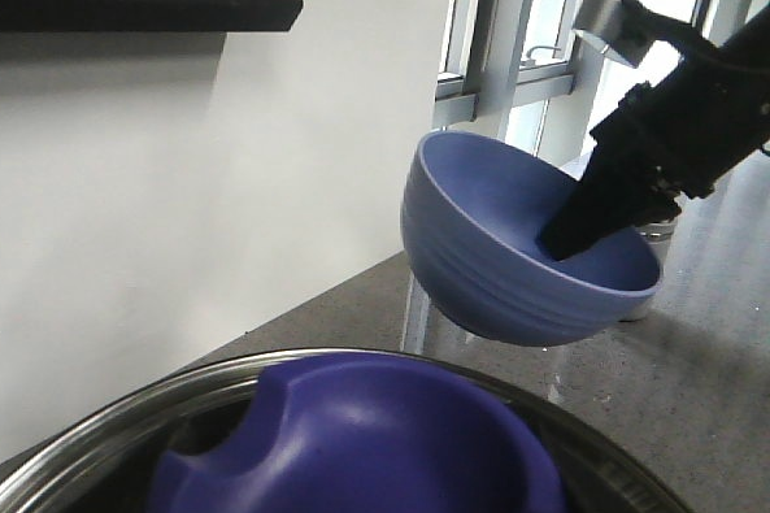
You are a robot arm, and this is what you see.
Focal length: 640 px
Does the extended centerline of the gripper come within 40 millimetres of the blue bowl at (479, 199)? Yes or no? no
how far in front of the tool tip is the blue bowl at (479, 199), along the approach 294 millimetres
